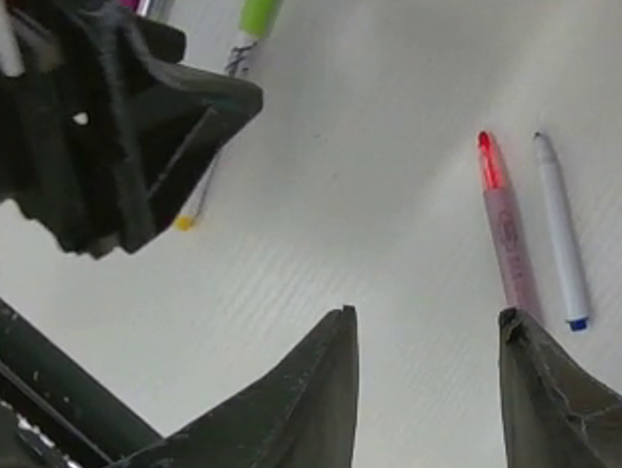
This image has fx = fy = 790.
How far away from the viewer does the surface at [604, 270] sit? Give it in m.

approximately 0.311 meters

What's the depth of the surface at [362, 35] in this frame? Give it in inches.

approximately 13.9 inches

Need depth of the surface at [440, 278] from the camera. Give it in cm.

approximately 34.2 centimeters

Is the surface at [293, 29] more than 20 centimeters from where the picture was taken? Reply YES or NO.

YES

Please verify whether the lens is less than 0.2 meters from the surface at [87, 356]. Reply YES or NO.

NO

